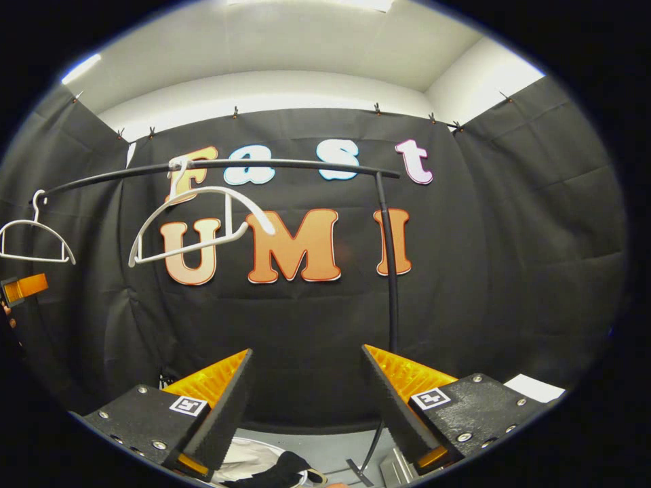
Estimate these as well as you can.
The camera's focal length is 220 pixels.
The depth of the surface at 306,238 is 0.891 metres.
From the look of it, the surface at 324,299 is 0.881 metres from the camera.
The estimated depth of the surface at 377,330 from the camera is 0.894 metres.
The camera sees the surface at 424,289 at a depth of 0.946 metres.
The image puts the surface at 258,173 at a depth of 0.938 metres.
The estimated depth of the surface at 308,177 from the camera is 0.964 metres.
